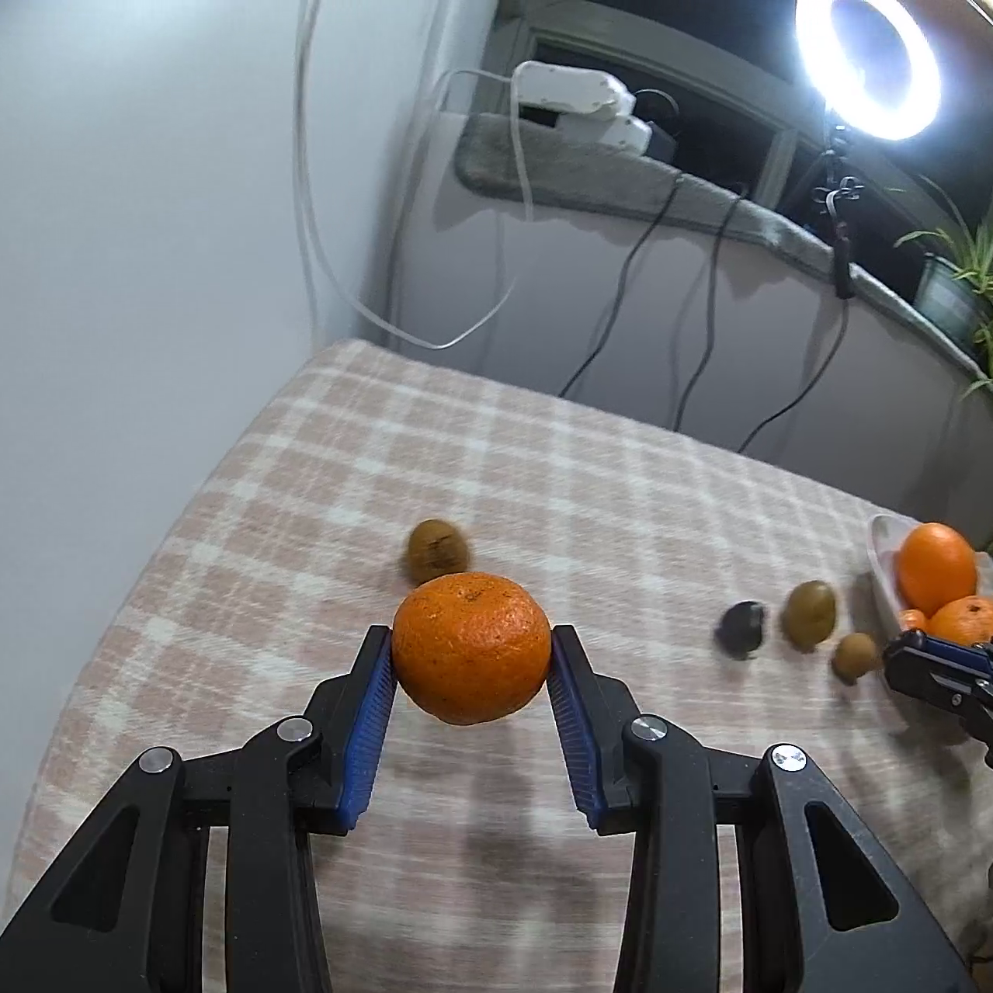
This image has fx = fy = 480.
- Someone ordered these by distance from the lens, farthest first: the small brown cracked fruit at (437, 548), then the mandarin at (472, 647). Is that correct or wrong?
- correct
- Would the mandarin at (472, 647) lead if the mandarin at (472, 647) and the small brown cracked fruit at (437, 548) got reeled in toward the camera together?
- yes
